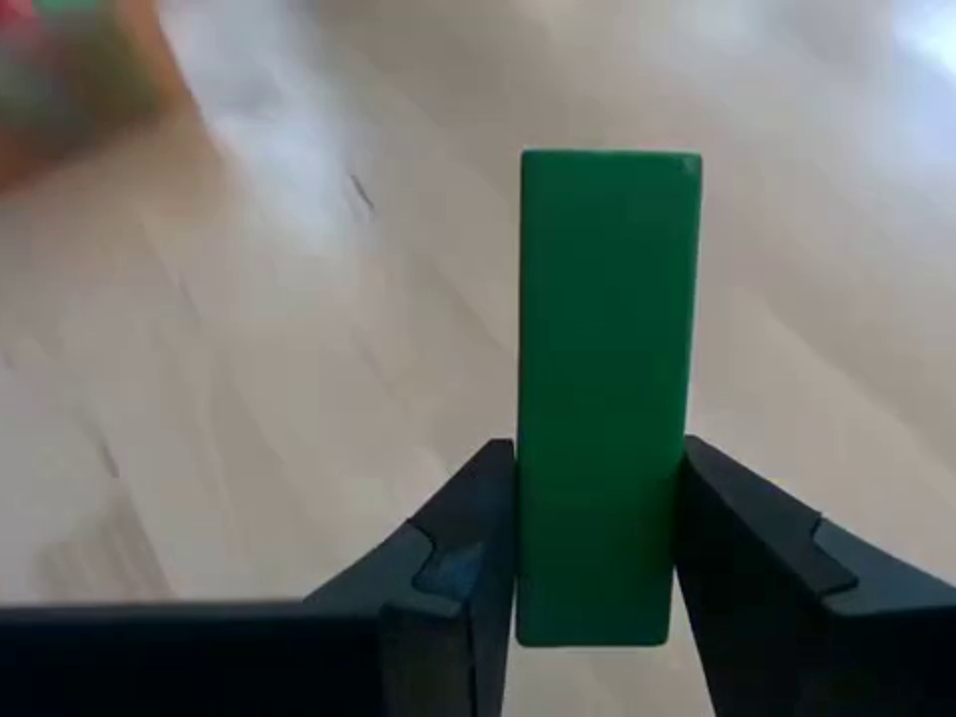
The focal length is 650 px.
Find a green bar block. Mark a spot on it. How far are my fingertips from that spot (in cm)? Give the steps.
Where the fingertips would meet: at (602, 469), depth ≈ 10.9 cm
Green bar block: at (610, 202), depth ≈ 9.0 cm
Ahead = object depth - fingertip depth = 9.0 - 10.9 = -1.9 cm
Right of the fingertips ≈ -0.1 cm
Down from the fingertips ≈ -4.0 cm
Total distance = √(ahead² + right² + down²) = √((-1.9)² + (-0.1)² + (-4.0)²) = 4.4 cm
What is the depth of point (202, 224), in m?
0.29
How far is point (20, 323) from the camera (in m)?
0.26
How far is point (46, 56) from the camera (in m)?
0.29
